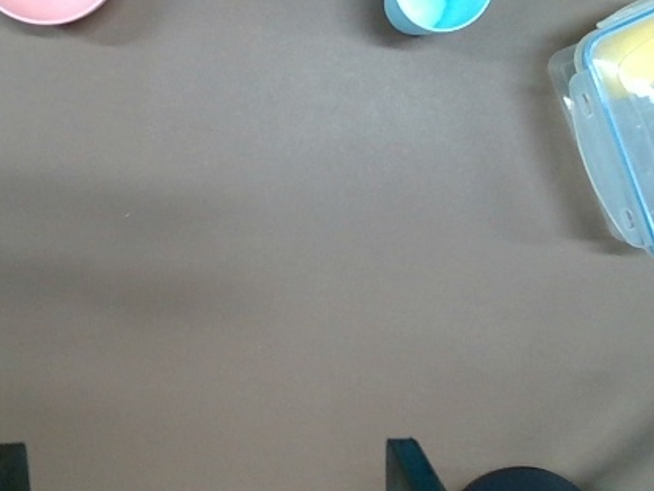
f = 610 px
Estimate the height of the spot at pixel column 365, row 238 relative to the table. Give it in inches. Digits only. 0.0
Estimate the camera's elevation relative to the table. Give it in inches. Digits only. 21.9
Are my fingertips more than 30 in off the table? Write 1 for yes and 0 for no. 0
